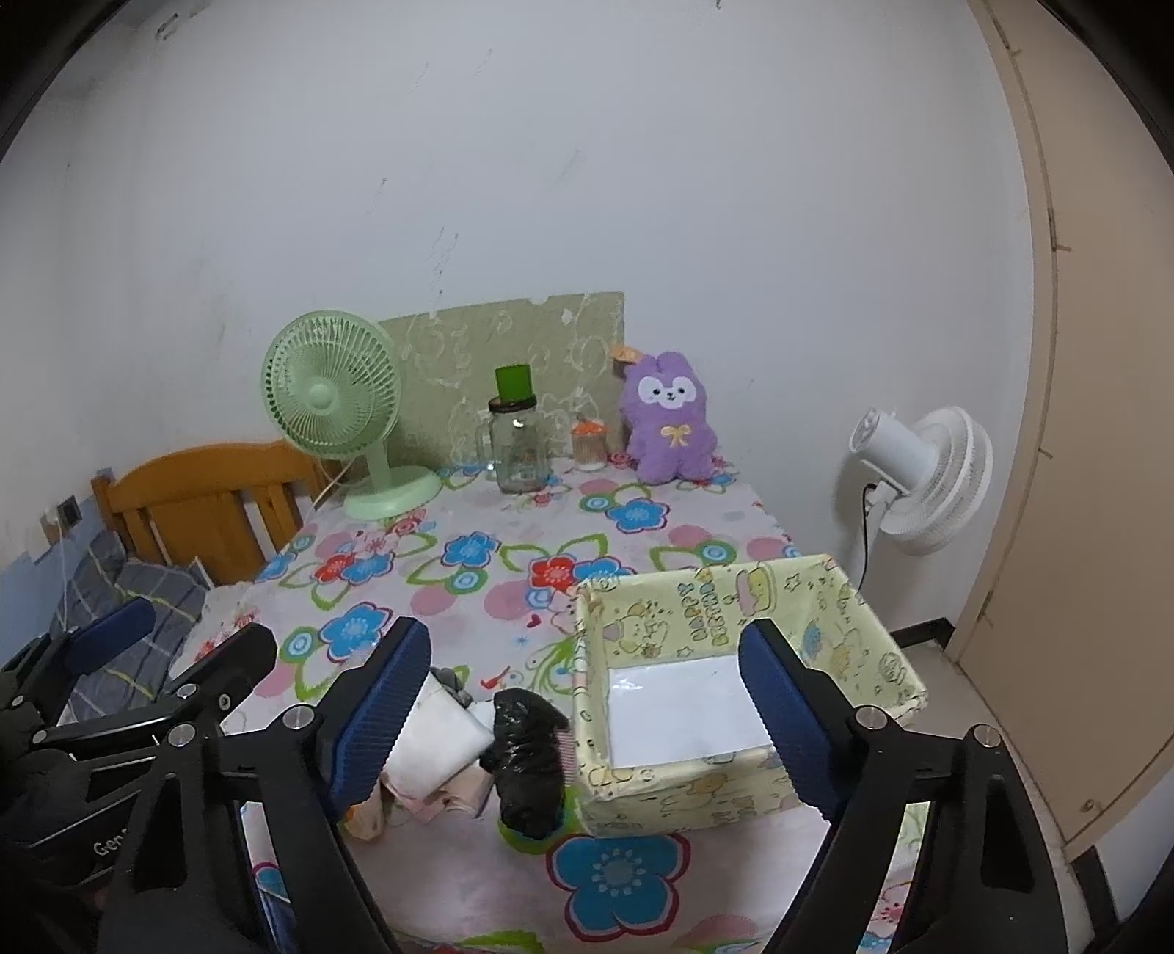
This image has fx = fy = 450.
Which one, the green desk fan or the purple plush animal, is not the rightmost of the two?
The green desk fan
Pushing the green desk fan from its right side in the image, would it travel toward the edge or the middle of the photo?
The edge
